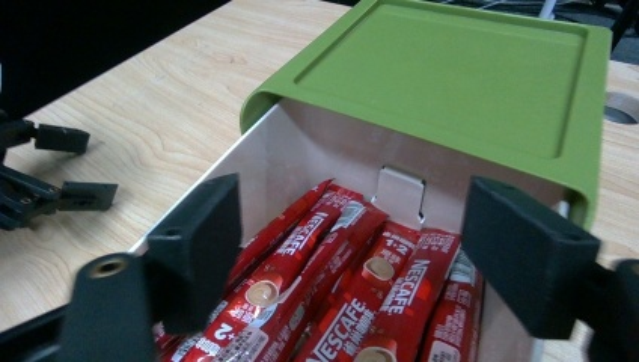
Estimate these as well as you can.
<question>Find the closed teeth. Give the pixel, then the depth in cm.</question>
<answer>I don't see any closed teeth in this image.</answer>
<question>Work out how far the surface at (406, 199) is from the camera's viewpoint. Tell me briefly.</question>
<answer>Roughly 19 centimeters from the viewpoint.</answer>
